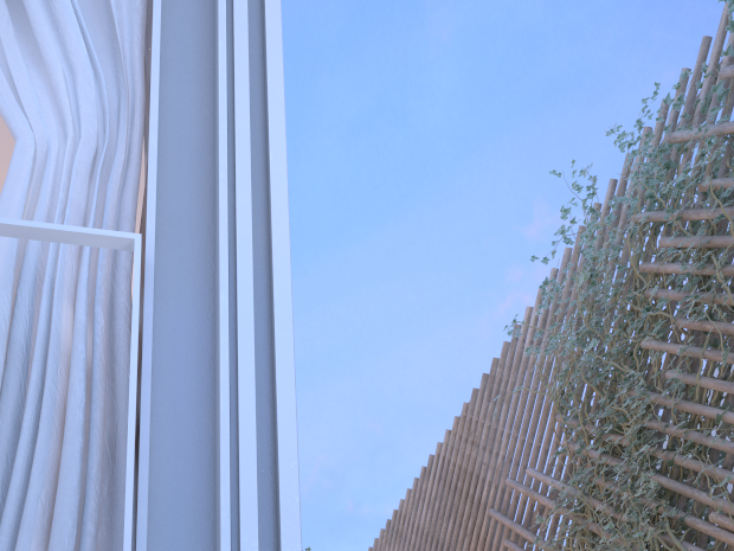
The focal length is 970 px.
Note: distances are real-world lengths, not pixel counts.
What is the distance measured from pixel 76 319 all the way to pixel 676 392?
254cm

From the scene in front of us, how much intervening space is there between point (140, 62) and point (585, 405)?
2.56 meters

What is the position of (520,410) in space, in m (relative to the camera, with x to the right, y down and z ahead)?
(0.67, 0.55, 4.44)

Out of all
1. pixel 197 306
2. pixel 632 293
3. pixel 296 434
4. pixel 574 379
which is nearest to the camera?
pixel 296 434

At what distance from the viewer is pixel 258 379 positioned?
3.59 feet

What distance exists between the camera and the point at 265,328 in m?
1.15

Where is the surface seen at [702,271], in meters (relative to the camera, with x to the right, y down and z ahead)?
(1.03, 0.00, 3.32)

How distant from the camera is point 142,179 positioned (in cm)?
347

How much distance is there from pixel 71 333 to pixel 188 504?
295 mm

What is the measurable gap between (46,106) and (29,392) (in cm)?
47

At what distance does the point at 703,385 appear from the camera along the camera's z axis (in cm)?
314

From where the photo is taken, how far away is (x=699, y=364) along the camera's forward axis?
3314 mm

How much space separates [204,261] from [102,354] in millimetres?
167

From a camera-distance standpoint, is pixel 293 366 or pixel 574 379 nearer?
pixel 293 366

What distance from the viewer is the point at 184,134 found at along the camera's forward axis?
140 centimetres

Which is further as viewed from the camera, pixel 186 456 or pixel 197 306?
pixel 197 306

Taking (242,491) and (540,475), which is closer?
(242,491)

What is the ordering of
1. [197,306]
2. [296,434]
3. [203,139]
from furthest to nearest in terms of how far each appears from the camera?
[203,139]
[197,306]
[296,434]

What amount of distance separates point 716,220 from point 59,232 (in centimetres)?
258

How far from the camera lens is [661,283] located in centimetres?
352

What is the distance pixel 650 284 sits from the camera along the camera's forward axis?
3.60m

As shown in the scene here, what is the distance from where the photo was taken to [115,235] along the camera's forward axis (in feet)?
3.66

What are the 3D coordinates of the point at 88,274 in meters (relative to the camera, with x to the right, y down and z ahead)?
(-0.33, 0.00, 1.24)
